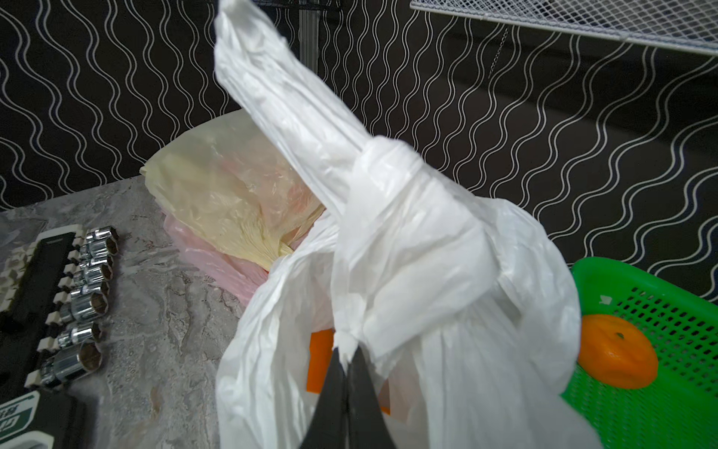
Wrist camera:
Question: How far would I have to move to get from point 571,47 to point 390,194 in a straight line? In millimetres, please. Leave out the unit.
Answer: 480

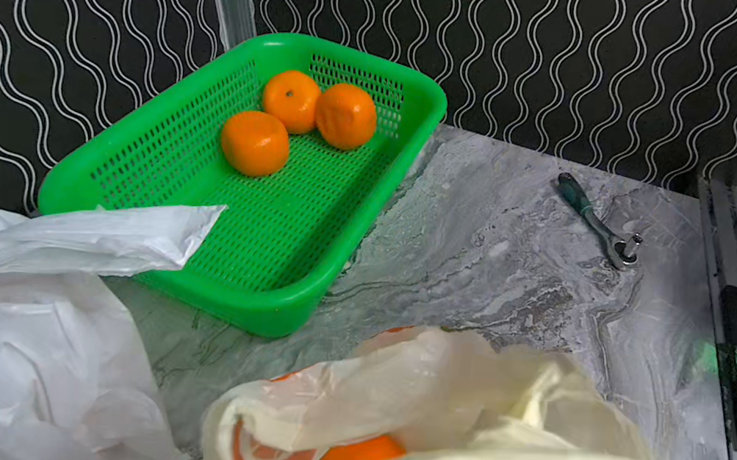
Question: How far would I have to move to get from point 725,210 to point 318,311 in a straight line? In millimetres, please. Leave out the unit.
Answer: 552

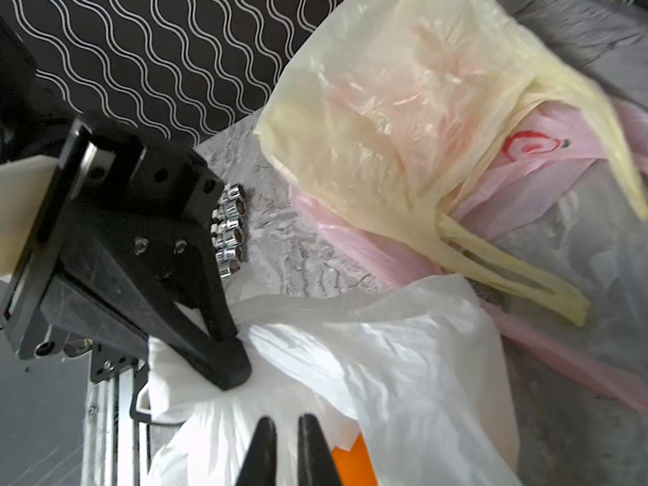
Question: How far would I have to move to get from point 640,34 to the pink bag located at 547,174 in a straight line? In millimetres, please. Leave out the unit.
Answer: 217

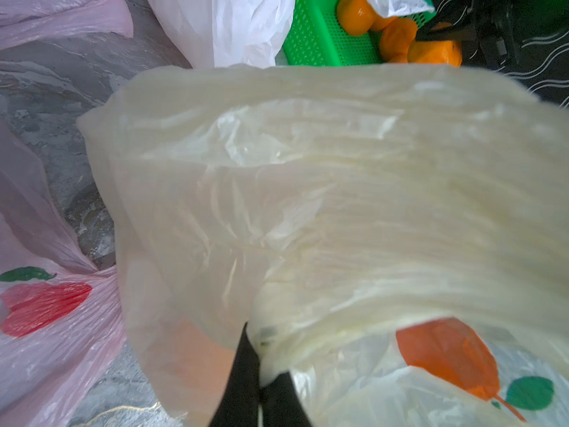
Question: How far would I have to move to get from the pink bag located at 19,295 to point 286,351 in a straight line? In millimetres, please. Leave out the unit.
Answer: 211

